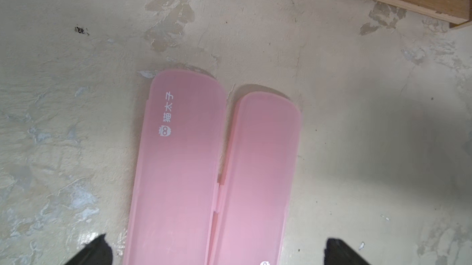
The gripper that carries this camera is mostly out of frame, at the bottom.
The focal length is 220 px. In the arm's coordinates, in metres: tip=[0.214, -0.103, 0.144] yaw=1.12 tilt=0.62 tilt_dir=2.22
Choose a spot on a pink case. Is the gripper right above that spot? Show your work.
Pink case: pixel (177, 162)
Going straight down, the gripper lands at: (183, 192)
Error right in the image ≈ -0.005 m
Error up in the image ≈ 0.026 m
Image right, in the arm's axes = (cos(yaw), sin(yaw)) = (cos(1.12), sin(1.12)) = (0.436, 0.900)
Image up, in the arm's axes = (-sin(yaw), cos(yaw)) = (-0.900, 0.436)
Move = error right × image right + error up × image up = -0.005 × (0.436, 0.900) + 0.026 × (-0.900, 0.436) = (-0.026, 0.007) m
Target = tip + move = (0.214, -0.103) + (-0.026, 0.007) = (0.188, -0.096) m
Length of the move = √((-0.026)² + 0.007²) = 0.027 m
Lined up (within 0.02 m)? 0.027 ≥ 0.02, so no
